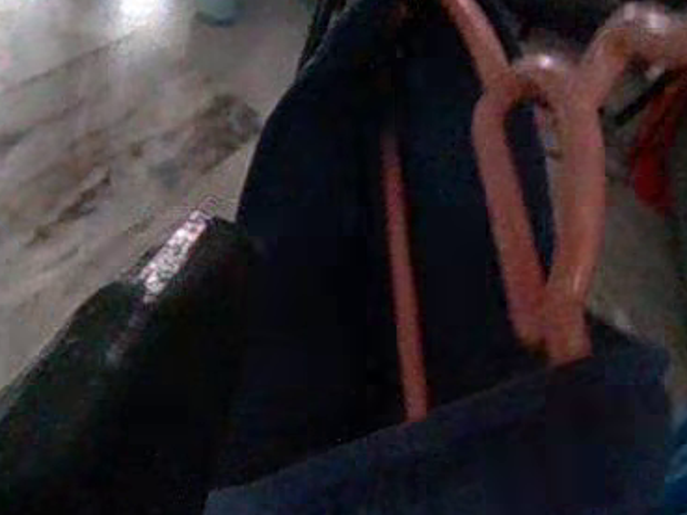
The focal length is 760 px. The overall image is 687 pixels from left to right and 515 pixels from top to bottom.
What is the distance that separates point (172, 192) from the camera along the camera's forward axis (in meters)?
1.103

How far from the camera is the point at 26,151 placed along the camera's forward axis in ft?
3.568

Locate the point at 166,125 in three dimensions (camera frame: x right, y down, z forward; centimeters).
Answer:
(-26.5, -20.2, 118.0)

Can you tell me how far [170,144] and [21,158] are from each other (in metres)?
0.200

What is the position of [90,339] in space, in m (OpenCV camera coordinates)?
(-0.022, 0.007, 0.070)

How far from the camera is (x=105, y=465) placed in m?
0.065

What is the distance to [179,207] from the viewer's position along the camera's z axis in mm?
1090

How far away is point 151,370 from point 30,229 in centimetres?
101.8

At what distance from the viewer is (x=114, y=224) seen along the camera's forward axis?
104.8 centimetres

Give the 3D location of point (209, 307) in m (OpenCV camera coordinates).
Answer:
(-0.014, 0.005, 0.085)

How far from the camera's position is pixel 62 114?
114.6 centimetres

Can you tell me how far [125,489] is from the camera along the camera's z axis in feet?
0.226

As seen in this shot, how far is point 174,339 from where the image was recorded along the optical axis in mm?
76

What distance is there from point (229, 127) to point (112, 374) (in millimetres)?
1173

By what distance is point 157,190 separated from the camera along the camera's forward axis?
1.099 metres
